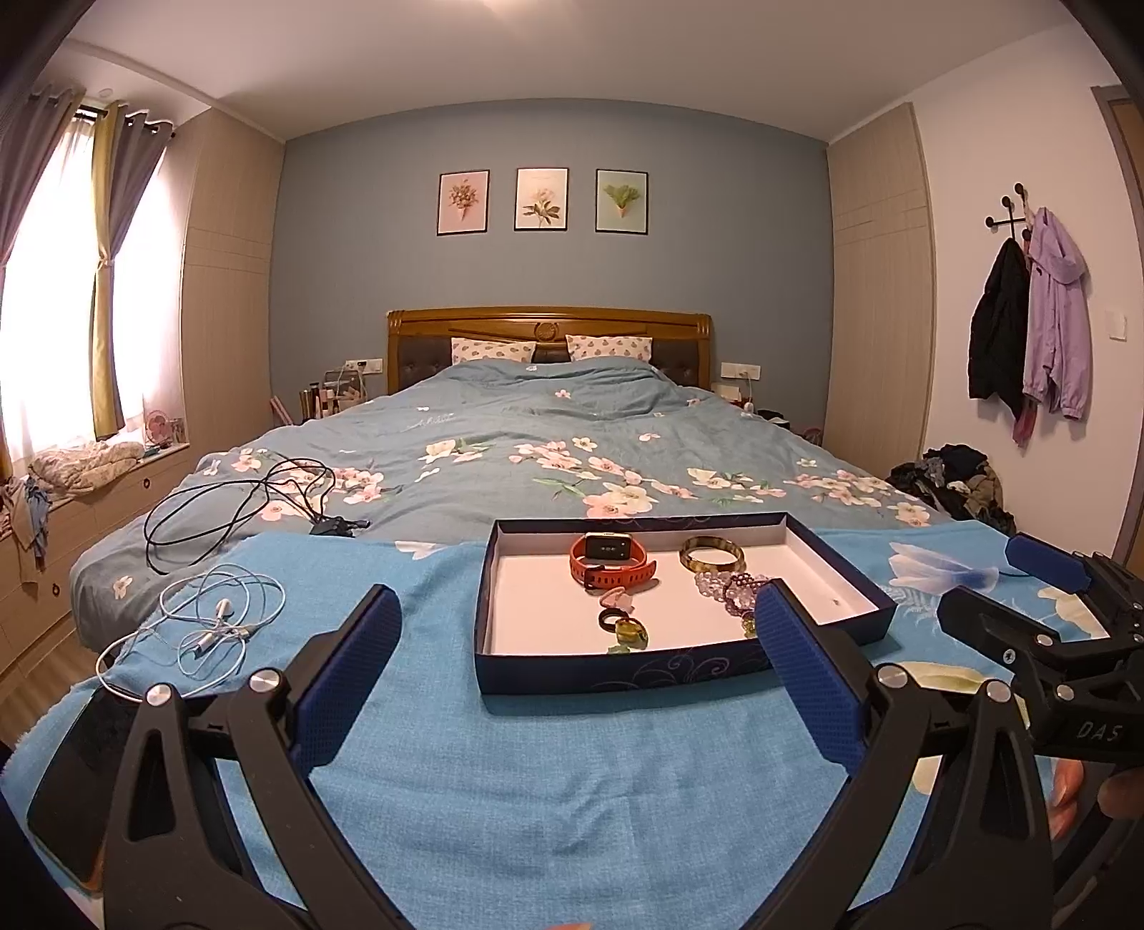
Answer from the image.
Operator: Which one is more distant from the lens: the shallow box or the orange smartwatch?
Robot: the orange smartwatch
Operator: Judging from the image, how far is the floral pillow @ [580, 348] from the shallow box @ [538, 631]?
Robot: roughly 201.0 centimeters
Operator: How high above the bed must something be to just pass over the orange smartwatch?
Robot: roughly 2.4 centimeters
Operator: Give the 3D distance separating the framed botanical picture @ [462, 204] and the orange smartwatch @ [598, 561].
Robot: roughly 242.5 centimeters
